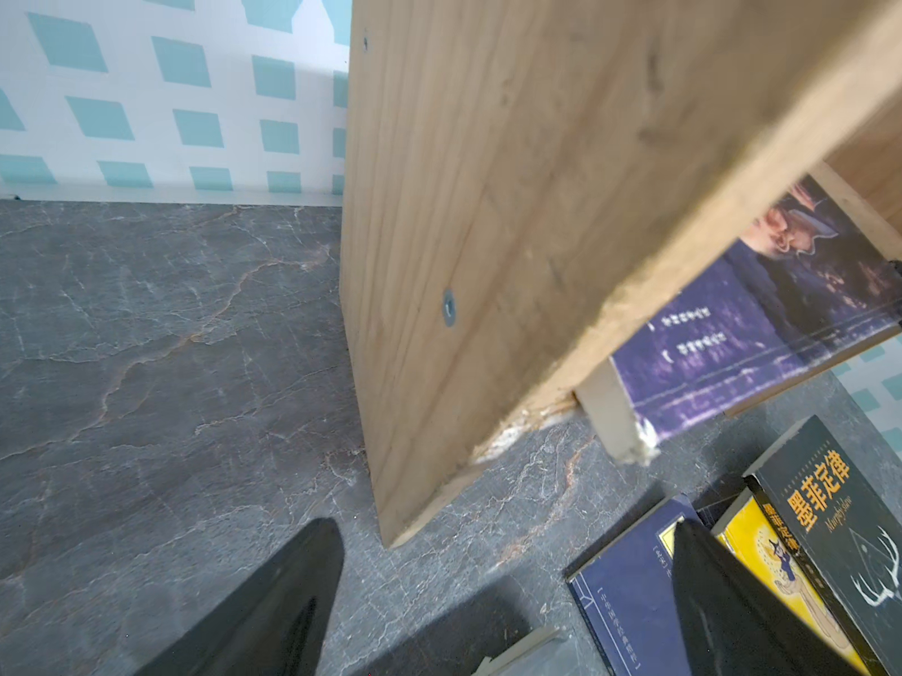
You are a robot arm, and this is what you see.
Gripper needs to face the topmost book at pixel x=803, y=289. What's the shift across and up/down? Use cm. right 10.9, up 3.8
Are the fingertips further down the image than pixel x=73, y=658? no
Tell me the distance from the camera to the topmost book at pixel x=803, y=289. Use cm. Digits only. 13.6
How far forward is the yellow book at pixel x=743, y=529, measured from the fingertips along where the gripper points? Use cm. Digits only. 15.5
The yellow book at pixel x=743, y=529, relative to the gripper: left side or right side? right
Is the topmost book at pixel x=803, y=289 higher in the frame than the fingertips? yes
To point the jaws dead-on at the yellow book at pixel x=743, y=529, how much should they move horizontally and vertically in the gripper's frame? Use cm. right 20.9, down 20.5
